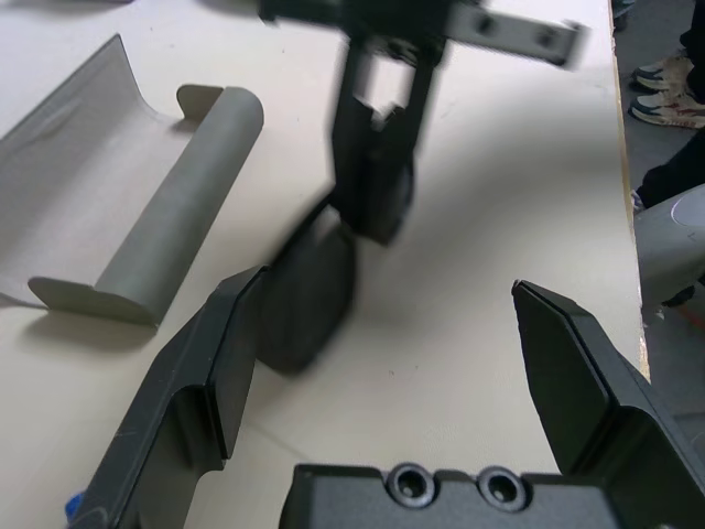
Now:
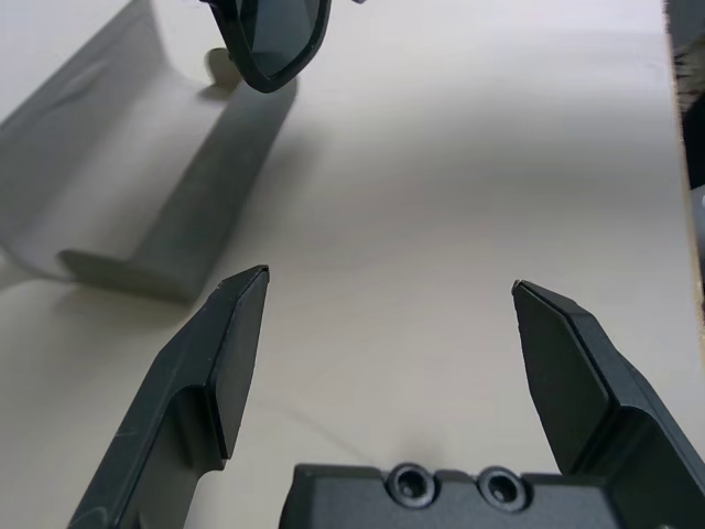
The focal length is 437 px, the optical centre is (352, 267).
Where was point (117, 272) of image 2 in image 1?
[85, 297]
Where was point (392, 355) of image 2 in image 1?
[347, 366]
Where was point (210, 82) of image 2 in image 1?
[181, 116]
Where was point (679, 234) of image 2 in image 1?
[617, 243]
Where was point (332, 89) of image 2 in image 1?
[296, 120]
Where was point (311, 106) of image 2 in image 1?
[276, 134]
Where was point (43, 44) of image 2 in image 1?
[23, 86]
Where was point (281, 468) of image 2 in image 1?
[239, 478]
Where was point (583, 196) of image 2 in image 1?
[529, 211]
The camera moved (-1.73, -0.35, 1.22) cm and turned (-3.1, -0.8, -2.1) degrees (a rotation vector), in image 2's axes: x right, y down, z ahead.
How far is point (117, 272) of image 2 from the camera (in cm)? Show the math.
Match in image 1: (85, 297)
Lens distortion: small
With the camera's turn undone = (85, 297) rotated by (3.1, 0.8, 2.1) degrees = (93, 264)
Parallax in x = 93 - 117 = -24 px
Pixels from centre = 93 - 352 = -259 px
Depth = (focal length * move right - pixels from centre * move ahead) / parallax = (437 * (-1.73) - (-259) * 1.22) / (-24) = (-756.01 - (-315.98)) / (-24) = -440.03 / (-24) = 18.3 cm
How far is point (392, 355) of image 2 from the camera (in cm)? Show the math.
Match in image 1: (347, 366)
Lens distortion: small
With the camera's turn undone = (347, 366) rotated by (3.1, 0.8, 2.1) degrees = (350, 341)
Parallax in x = 350 - 392 = -42 px
Pixels from centre = 350 - 352 = -2 px
Depth = (focal length * move right - pixels from centre * move ahead) / parallax = (437 * (-1.73) - (-2) * 1.22) / (-42) = (-756.01 - (-2.44)) / (-42) = -753.57 / (-42) = 17.9 cm
